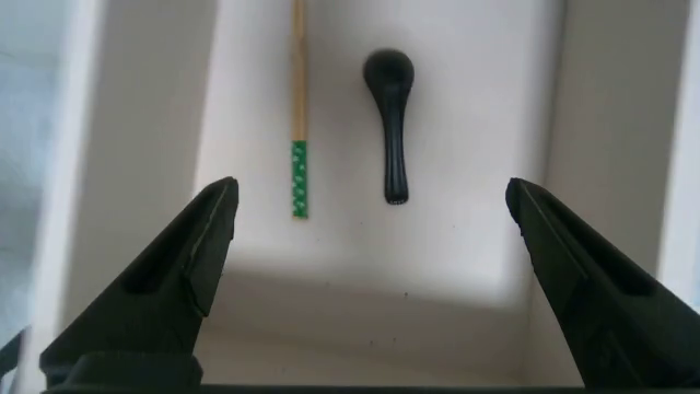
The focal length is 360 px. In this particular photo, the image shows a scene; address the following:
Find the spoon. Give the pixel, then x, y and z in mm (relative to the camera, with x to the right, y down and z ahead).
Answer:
[391,130], at (38, -59, 325)

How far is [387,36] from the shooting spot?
33.0 centimetres

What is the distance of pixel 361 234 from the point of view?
0.339 m

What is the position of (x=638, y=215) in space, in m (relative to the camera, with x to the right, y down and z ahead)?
(0.159, 0.011, 0.195)

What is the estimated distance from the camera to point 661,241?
0.178 metres

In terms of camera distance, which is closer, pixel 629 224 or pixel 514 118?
pixel 629 224

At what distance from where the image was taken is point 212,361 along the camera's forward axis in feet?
1.017

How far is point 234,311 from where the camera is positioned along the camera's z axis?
0.347 metres

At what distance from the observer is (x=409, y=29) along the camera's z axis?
0.323m

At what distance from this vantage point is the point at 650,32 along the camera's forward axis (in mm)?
203

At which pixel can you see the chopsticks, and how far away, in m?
(298, 120), 0.345 m

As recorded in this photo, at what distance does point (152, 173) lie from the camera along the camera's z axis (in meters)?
0.285

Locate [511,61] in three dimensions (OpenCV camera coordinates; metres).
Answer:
(0.145, -0.119, 0.319)

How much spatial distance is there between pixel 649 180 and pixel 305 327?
286mm

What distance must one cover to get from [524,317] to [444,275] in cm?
7.9

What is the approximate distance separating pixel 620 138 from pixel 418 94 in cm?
16.4

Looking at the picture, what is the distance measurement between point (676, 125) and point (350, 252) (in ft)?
0.805

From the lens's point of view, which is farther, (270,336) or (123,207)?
(270,336)

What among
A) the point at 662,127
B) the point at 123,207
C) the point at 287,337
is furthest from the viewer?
the point at 287,337
